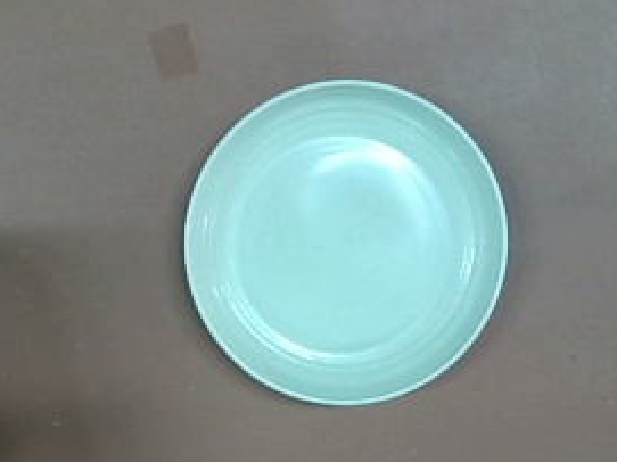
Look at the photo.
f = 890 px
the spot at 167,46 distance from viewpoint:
22.3 inches.
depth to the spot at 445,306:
22.3 inches.
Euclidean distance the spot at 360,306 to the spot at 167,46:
8.0 inches.
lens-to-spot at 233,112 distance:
22.4 inches.
